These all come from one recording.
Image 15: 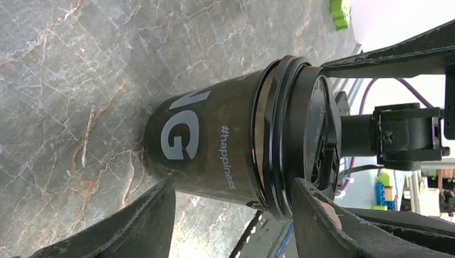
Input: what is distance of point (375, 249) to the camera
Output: roughly 2.8 inches
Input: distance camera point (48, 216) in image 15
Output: roughly 6.6 inches
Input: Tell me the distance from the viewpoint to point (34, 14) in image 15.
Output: roughly 6.7 inches
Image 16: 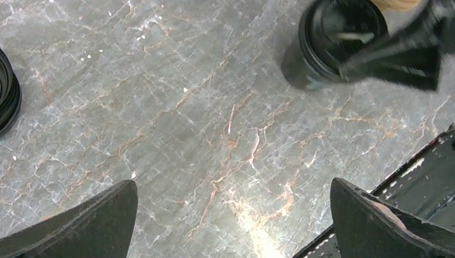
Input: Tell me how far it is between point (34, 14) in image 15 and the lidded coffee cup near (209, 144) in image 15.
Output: roughly 4.2 inches
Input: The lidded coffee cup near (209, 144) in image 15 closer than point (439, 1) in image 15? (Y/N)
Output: Y
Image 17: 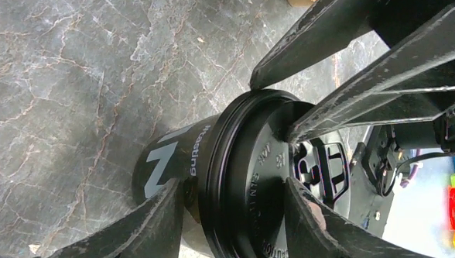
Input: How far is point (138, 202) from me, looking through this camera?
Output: roughly 7.7 inches
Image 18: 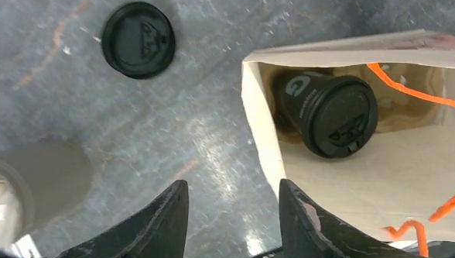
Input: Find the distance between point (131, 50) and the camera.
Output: roughly 17.2 inches
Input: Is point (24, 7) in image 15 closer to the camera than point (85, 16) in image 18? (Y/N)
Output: Y
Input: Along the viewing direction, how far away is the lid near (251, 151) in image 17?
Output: roughly 5.1 inches
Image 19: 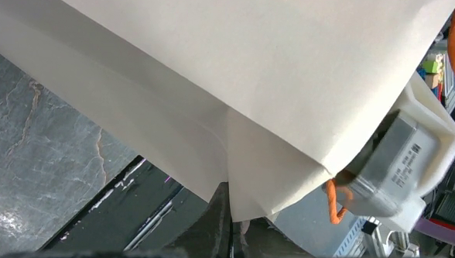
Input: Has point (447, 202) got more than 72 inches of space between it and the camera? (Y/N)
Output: Y
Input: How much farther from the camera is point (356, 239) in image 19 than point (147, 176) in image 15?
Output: 19.6 inches
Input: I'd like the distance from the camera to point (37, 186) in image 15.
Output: roughly 6.5 inches
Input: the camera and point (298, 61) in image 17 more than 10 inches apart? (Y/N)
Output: N
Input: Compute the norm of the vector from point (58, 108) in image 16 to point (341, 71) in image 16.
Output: roughly 10.7 inches
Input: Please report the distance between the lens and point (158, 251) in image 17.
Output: roughly 3.7 inches
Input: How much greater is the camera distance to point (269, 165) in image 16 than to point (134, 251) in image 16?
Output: roughly 2.2 inches
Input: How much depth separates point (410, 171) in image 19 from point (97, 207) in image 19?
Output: roughly 7.4 inches
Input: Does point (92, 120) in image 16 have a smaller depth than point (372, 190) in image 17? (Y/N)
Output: Y
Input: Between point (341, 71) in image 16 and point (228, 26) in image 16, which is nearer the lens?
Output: point (341, 71) in image 16
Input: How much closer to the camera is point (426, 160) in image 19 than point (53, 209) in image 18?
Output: 10.7 inches
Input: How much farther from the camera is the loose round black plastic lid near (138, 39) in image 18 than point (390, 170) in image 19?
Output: 11.7 inches
